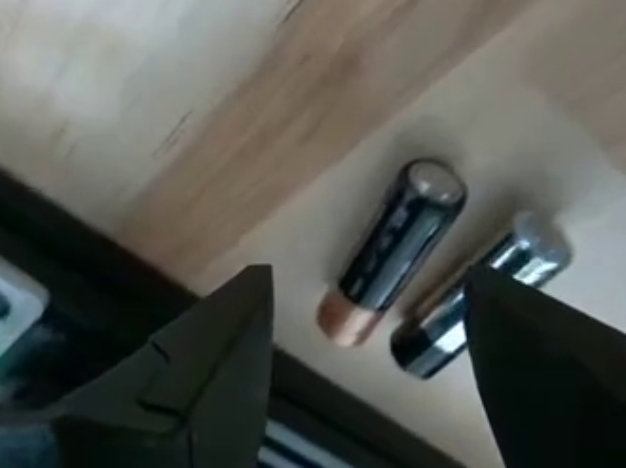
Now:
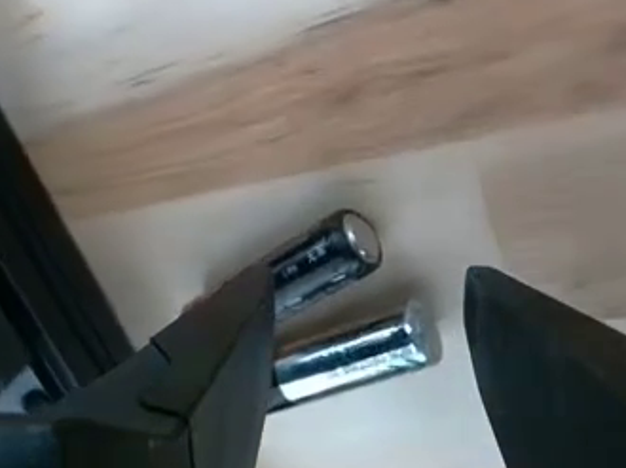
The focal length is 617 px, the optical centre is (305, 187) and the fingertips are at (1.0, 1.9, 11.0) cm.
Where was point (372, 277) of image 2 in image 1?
[467, 210]
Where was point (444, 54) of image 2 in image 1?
out of view
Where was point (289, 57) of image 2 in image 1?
[281, 55]
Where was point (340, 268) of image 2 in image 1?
[428, 221]
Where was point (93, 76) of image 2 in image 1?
[134, 153]
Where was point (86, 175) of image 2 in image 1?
[179, 237]
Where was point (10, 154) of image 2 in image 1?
[108, 252]
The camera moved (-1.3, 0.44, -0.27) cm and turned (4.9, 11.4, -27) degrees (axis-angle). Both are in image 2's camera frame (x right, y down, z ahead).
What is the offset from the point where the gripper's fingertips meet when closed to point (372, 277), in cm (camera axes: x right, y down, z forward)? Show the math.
Same point in image 1: (467, 210)
Lens distortion: small
Corrected for the turn = (467, 210) rotated by (-4.9, -11.4, 27) degrees = (307, 302)
Parallax in x = 307 - 372 = -65 px
Pixels from centre = 307 - 305 = 2 px
Depth = (focal length * move right - pixels from centre * move ahead) / parallax = (617 * (-1.3) - 2 * (-0.27)) / (-65) = (-802.1 - (-0.54)) / (-65) = -801.56 / (-65) = 12.3 cm
Right of the camera = (x - centre x) * depth / focal length = (372 - 305) * 12.3 / 617 = 1.3 cm
Down from the camera = (y - centre y) * depth / focal length = (277 - 187) * 12.3 / 617 = 1.8 cm
From the fingertips = (right, down, depth) - fingertips = (1.3, 1.8, 12.3) - (1.0, 1.9, 11.0) = (0.3, -0.1, 1.3) cm
Is that point where the fingertips would close? maybe
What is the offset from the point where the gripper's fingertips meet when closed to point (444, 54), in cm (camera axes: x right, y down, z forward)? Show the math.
Same point in image 1: out of view, so can't triangulate
Depth by eye ≈ 10.1 cm
Right of the camera = (x - centre x) * depth / focal length = (444 - 305) * 10.1 / 617 = 2.3 cm
Down from the camera = (y - centre y) * depth / focal length = (54 - 187) * 10.1 / 617 = -2.2 cm
From the fingertips = (right, down, depth) - fingertips = (2.3, -2.2, 10.1) - (1.0, 1.9, 11.0) = (1.3, -4.1, -0.9) cm
Is that point where the fingertips would close? no
